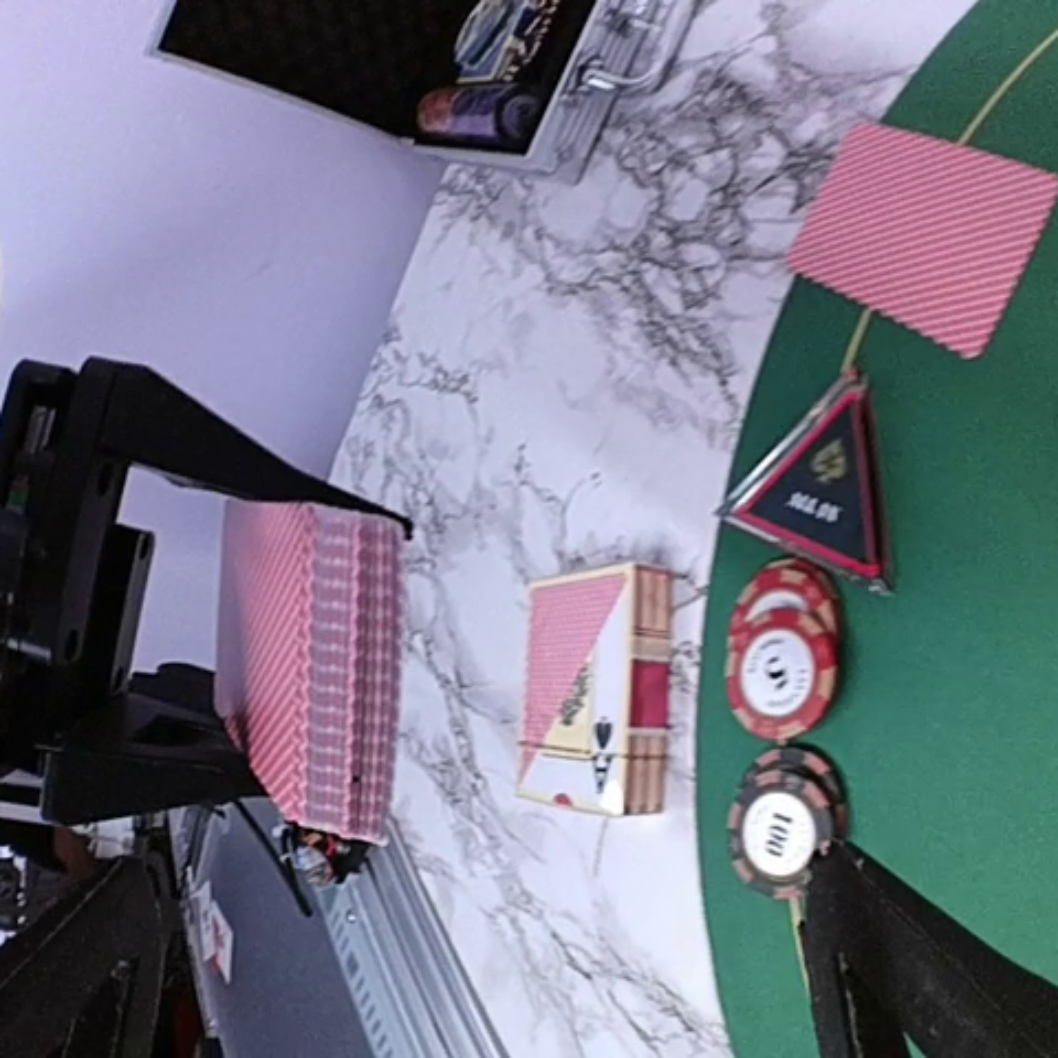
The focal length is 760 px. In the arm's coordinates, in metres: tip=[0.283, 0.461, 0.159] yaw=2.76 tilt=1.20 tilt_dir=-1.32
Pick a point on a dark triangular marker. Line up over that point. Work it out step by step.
Dark triangular marker: pixel (812, 497)
Going straight down, the gripper lands at: (936, 826)
Offset right in the image ≈ -0.021 m
Offset up in the image ≈ 0.103 m
Image right, in the arm's axes = (cos(yaw), sin(yaw)) = (cos(2.76), sin(2.76)) = (-0.928, 0.372)
Image up, in the arm's axes = (-sin(yaw), cos(yaw)) = (-0.372, -0.928)
Move = offset right · image right + offset up · image up = -0.021 · (-0.928, 0.372) + 0.103 · (-0.372, -0.928) = (-0.019, -0.103) m
Target = tip + move = (0.283, 0.461) + (-0.019, -0.103) = (0.264, 0.358) m
Length of the move = √((-0.019)² + (-0.103)²) = 0.105 m
Lined up to begin with (within 0.02 m)? 0.105 ≥ 0.02, so no
